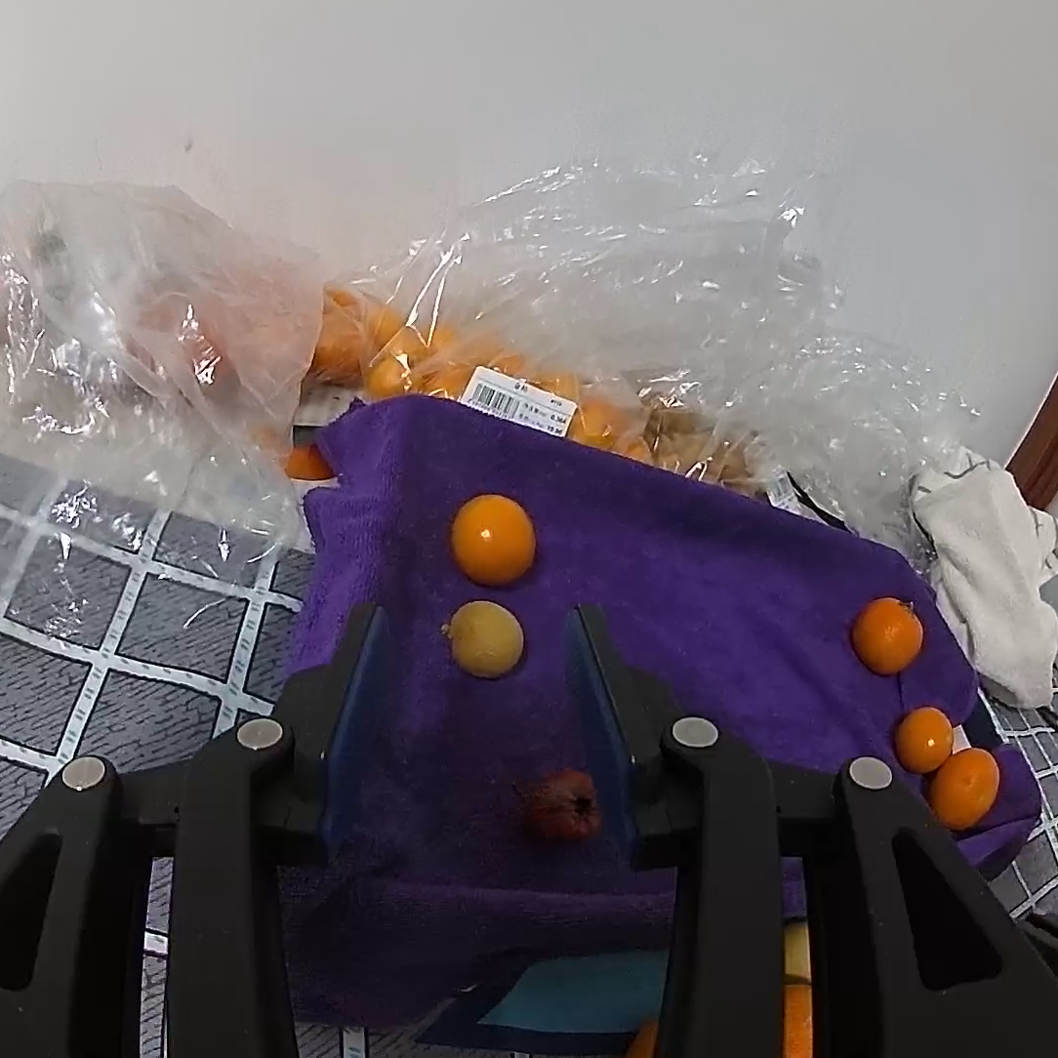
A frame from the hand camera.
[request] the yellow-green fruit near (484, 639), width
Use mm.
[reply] 27
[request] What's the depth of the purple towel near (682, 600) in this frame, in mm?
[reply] 266
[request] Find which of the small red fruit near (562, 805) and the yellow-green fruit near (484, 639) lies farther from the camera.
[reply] yellow-green fruit
